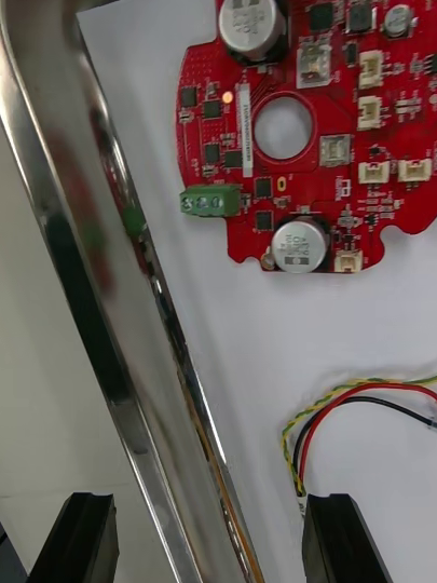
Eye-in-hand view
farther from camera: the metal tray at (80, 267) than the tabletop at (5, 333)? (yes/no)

no

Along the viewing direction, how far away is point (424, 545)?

173 millimeters

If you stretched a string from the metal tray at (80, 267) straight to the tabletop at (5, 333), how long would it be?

75 millimeters

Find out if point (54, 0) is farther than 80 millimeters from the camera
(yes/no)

yes

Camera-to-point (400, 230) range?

142 millimeters

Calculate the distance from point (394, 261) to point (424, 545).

121 millimeters

